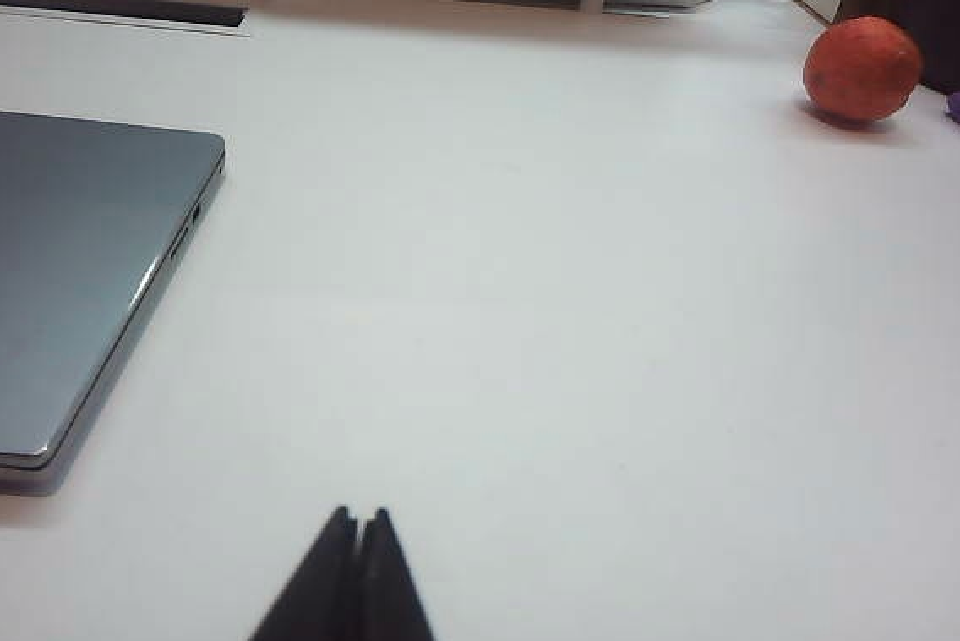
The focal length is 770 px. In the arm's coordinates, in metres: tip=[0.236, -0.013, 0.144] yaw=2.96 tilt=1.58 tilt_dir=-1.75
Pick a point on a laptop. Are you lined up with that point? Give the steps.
Laptop: pixel (38, 230)
Spot straight below the gripper: below the image
Error right in the image: about -0.157 m
Error up in the image: about 0.220 m
Image right, in the arm's axes = (cos(yaw), sin(yaw)) = (cos(2.96), sin(2.96)) = (-0.984, 0.181)
Image up, in the arm's axes = (-sin(yaw), cos(yaw)) = (-0.181, -0.984)
Move = error right * image right + error up * image up = -0.157 * (-0.984, 0.181) + 0.220 * (-0.181, -0.984) = (0.115, -0.245) m
Target = tip + move = (0.236, -0.013) + (0.115, -0.245) = (0.351, -0.258) m
Distance to move = sqrt(0.115^2 + (-0.245)^2) = 0.271 m
Lined up (within 0.02 m)? 0.271 >= 0.02, so no
